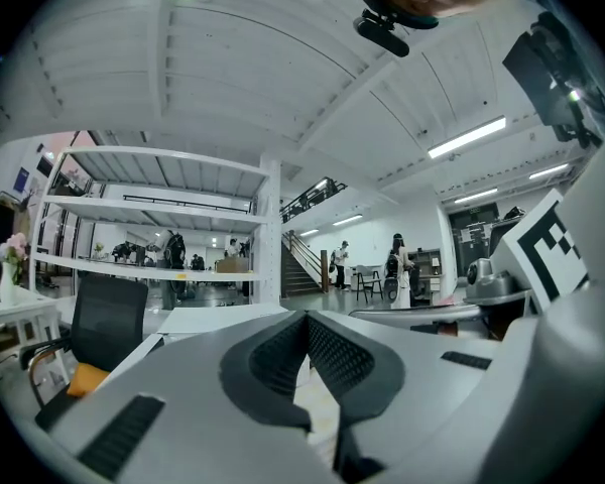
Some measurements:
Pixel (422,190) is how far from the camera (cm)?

318.5 centimetres.

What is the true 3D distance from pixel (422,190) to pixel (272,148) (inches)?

148.1 inches.

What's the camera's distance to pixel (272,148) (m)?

1.882 metres.

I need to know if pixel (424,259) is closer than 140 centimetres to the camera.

No.

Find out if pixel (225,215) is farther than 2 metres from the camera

No.

